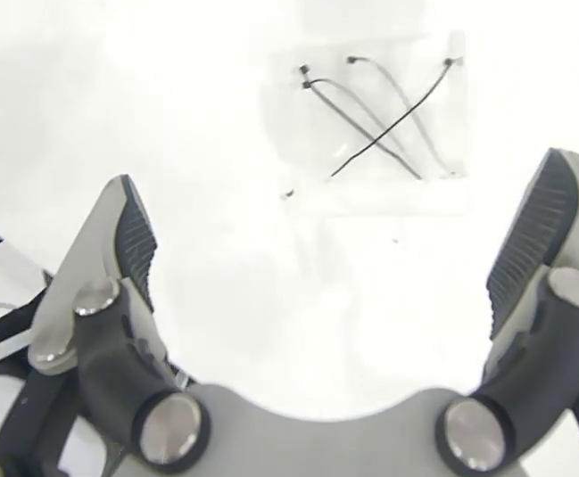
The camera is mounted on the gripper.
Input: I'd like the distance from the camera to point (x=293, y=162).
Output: 10 inches
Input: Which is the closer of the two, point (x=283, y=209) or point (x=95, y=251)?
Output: point (x=95, y=251)
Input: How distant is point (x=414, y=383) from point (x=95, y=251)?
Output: 11 inches
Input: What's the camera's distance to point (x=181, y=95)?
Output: 10 inches
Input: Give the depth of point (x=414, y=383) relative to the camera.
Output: 13 inches
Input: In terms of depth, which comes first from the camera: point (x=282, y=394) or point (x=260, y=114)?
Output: point (x=260, y=114)
